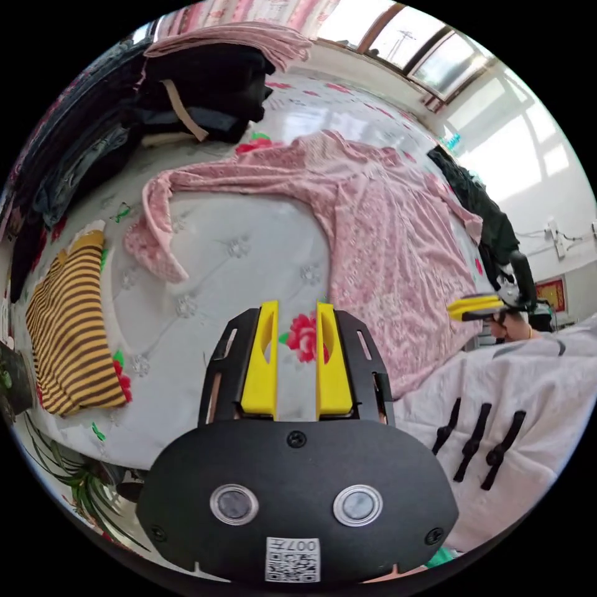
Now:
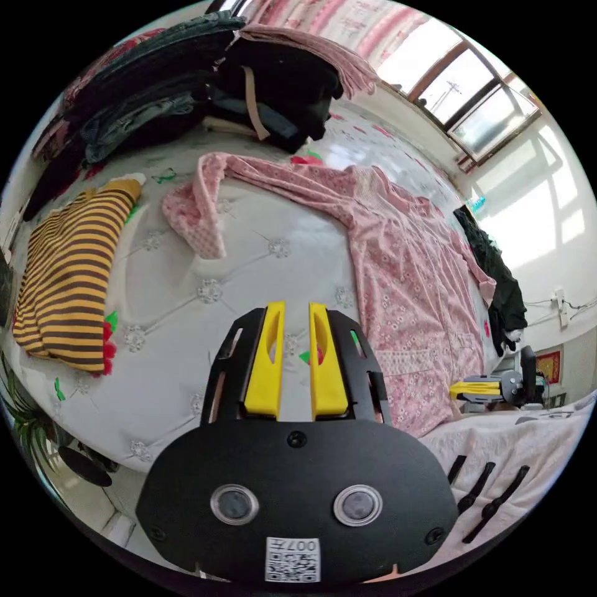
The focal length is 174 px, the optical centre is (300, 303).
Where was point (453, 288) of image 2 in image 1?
[432, 234]
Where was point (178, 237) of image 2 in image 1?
[147, 270]
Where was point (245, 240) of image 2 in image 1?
[205, 249]
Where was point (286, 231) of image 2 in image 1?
[242, 227]
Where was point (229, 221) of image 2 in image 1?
[187, 236]
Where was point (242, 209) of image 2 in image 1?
[196, 220]
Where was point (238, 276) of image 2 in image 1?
[207, 286]
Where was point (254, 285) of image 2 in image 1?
[224, 289]
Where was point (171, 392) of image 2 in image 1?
[182, 401]
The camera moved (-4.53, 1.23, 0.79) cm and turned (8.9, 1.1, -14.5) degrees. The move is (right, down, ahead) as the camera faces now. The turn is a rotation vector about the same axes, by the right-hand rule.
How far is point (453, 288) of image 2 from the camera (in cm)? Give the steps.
Same point in image 1: (432, 234)
Lens distortion: too large to triangulate
Depth ≈ 36.3 cm
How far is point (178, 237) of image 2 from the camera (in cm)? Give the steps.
Same point in image 1: (147, 270)
Lens distortion: too large to triangulate
Depth ≈ 19.2 cm
